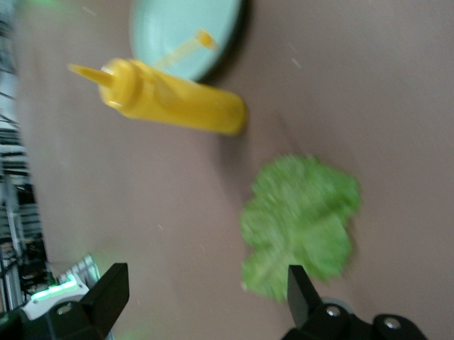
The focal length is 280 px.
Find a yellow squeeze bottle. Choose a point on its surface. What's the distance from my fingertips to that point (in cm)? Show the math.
Where the fingertips would meet: at (210, 271), depth ≈ 16.4 cm
Yellow squeeze bottle: at (137, 90), depth ≈ 20.7 cm
Forward = object depth - fingertip depth = 20.7 - 16.4 = 4.3 cm
Right of the fingertips ≈ -5.8 cm
Down from the fingertips ≈ -12.1 cm
Distance = √(forward² + right² + down²) = √(4.3² + (-5.8)² + (-12.1)²) = 14.1 cm
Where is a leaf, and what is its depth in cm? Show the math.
Location: (294, 221)
Opposite edges: (283, 300), (310, 157)
Size in pixels = √((310 - 283)² + (300 - 157)²) = 146 px
Actual size ≈ 14.8 cm
Depth = focal length · actual size / size in pixels = 280 · 14.8 / 146 = 28.4 cm
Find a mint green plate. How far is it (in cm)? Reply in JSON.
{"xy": [163, 24], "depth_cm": 39.4}
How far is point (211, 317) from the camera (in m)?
0.352
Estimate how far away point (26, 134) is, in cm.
80.6
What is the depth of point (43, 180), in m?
0.727
